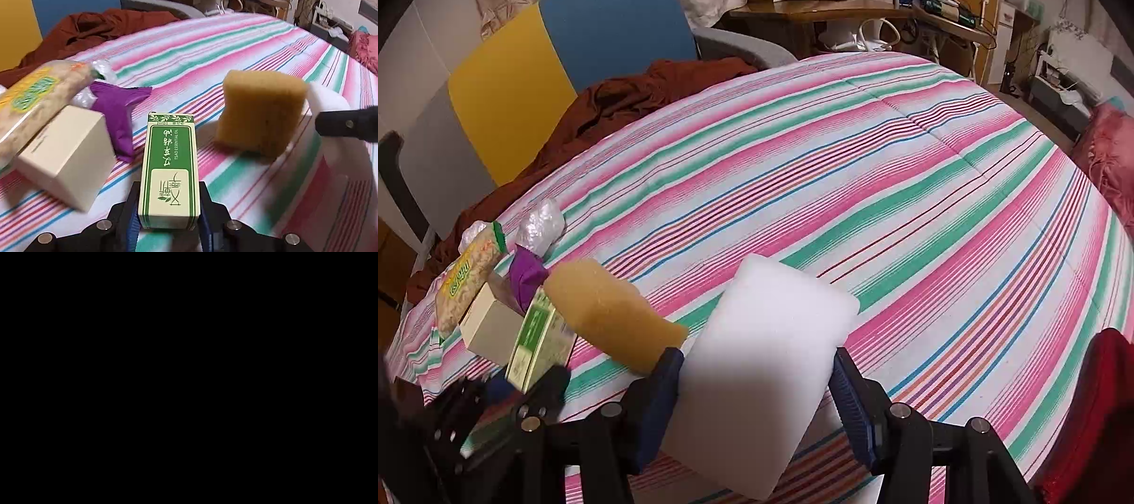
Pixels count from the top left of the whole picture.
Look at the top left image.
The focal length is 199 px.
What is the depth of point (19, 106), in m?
0.097
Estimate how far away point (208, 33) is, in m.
0.341
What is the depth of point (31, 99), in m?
0.101
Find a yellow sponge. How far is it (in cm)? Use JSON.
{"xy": [261, 112], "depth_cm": 12.3}
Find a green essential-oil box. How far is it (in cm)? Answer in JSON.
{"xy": [170, 167], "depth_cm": 10.5}
